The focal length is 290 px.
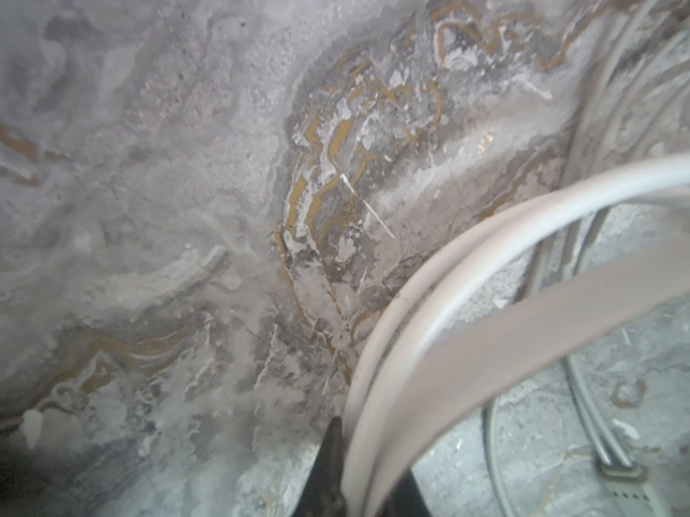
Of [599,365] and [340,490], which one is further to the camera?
[599,365]

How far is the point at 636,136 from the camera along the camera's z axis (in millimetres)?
100

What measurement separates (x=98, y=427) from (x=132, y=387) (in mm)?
18

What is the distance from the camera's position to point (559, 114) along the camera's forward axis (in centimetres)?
9.9

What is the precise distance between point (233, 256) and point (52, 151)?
0.065 metres

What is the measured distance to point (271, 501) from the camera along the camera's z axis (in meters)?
0.106

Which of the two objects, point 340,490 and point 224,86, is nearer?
point 340,490

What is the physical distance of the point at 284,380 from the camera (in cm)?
10.4

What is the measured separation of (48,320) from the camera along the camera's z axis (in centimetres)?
10.2

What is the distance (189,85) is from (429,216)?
89 millimetres

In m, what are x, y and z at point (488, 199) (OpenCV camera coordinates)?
(0.051, -0.019, 0.101)

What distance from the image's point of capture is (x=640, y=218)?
10.2cm

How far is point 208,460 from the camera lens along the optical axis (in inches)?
4.15

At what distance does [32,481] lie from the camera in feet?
0.346

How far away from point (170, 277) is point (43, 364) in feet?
0.170

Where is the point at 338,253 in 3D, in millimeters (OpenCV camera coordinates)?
(-2, -2, 102)

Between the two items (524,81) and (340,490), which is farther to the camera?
(524,81)

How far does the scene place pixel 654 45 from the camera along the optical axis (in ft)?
0.324

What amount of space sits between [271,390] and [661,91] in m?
0.172

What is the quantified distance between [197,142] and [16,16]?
6.4cm

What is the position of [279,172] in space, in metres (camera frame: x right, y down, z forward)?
(-0.022, -0.027, 0.100)
